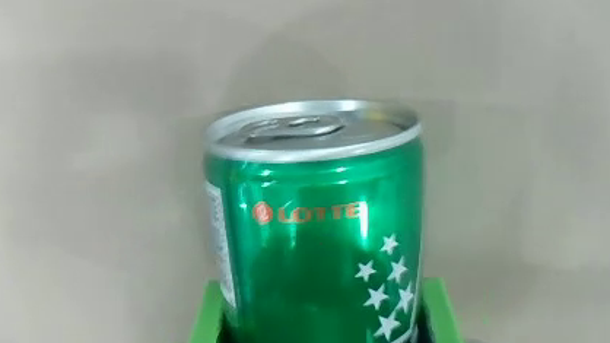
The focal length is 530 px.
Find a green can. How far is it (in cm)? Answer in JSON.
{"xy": [314, 181], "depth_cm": 10.5}
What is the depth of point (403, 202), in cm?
11.3
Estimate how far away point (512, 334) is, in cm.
16.5
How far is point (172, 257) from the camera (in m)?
0.161
